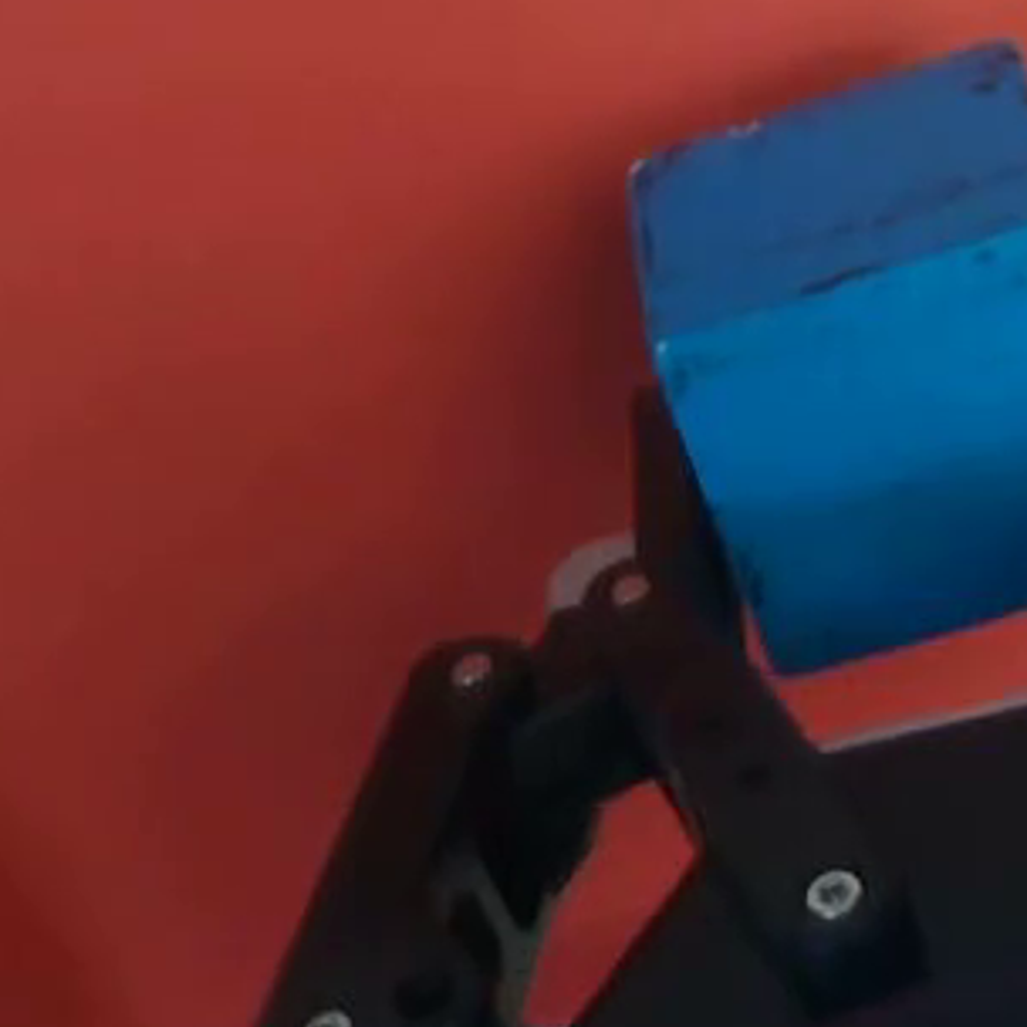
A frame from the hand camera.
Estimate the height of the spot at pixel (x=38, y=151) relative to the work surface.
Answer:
0.0 cm.
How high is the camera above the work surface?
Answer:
27.2 cm.
